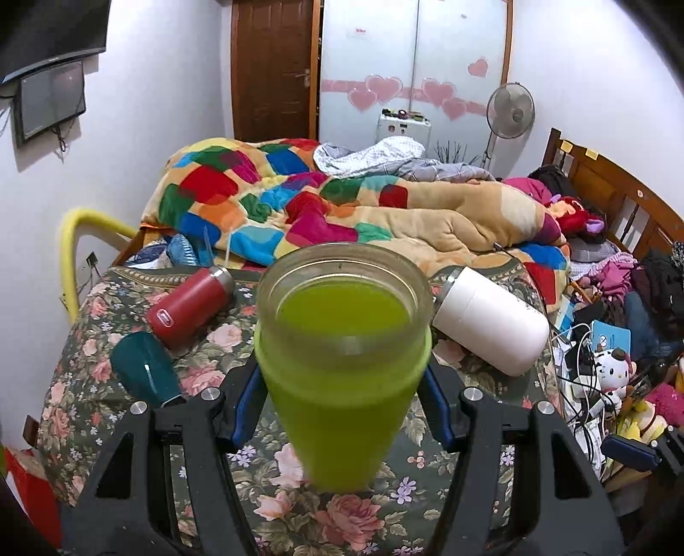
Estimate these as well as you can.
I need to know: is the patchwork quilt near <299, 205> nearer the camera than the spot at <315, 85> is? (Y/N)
Y
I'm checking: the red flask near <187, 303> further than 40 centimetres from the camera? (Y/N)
N
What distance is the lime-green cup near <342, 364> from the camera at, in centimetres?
6.8 centimetres
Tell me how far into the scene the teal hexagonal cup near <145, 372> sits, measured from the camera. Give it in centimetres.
19.6 centimetres
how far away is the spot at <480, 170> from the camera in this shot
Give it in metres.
0.747 metres
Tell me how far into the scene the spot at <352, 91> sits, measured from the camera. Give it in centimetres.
165.2 centimetres
